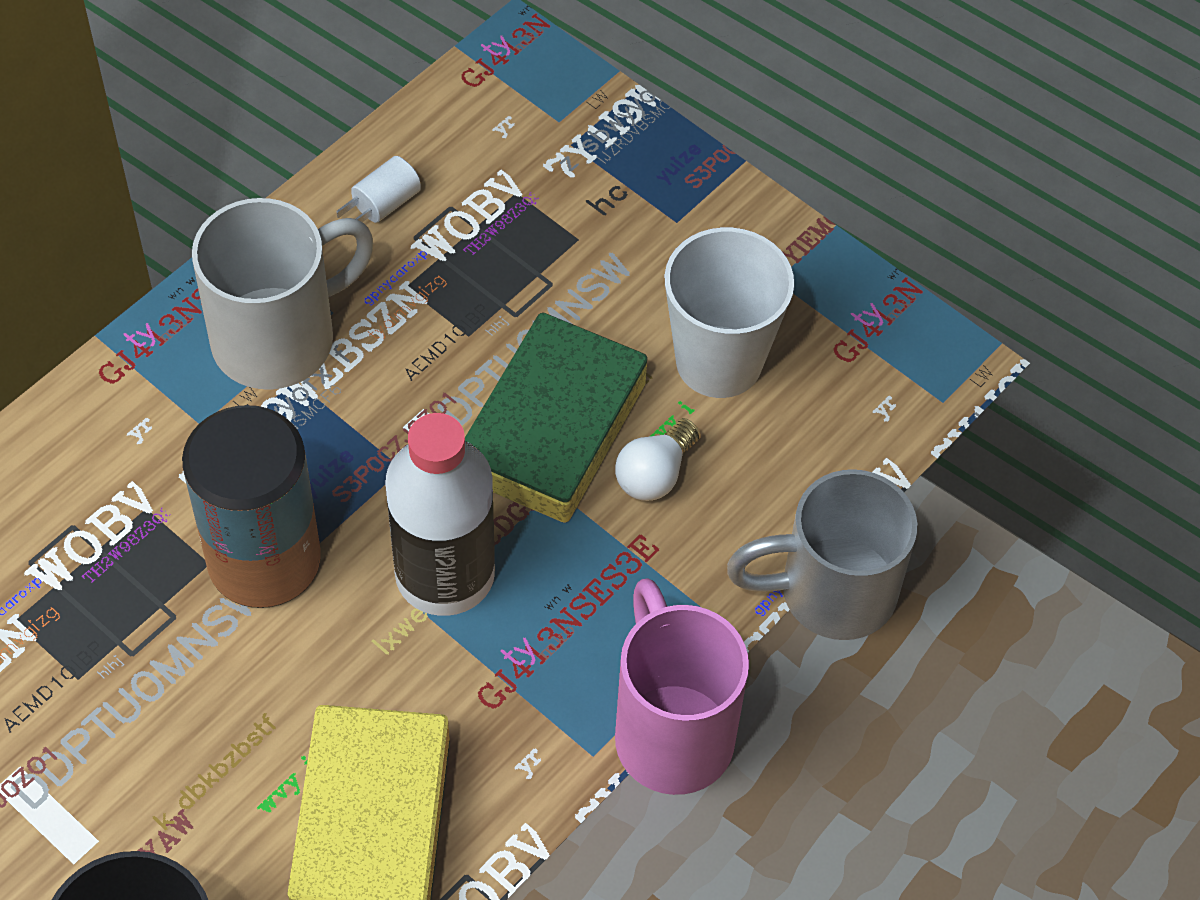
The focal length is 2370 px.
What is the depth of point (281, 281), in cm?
147.0
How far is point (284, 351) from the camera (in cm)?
141.1
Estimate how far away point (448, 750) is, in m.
1.32
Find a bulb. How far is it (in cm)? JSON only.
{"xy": [655, 461], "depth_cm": 138.1}
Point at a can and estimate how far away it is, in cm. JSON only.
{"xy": [253, 505], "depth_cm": 126.4}
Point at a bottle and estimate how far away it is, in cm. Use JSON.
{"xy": [441, 518], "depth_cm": 127.4}
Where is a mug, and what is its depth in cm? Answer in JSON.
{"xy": [845, 537], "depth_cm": 139.2}
